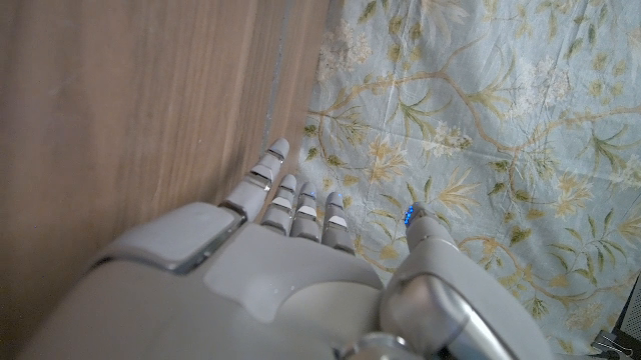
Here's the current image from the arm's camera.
<question>i need the depth for the curtain at [481, 119]
Give it in centimetres.</question>
<answer>about 49.1 centimetres</answer>
<question>What's the distance to the spot at pixel [563, 334] from the camera position? Give it in centimetres.</question>
<answer>about 62.9 centimetres</answer>
<question>Camera distance of the spot at pixel [263, 105]? Give it in centimetres.</question>
<answer>about 23.6 centimetres</answer>
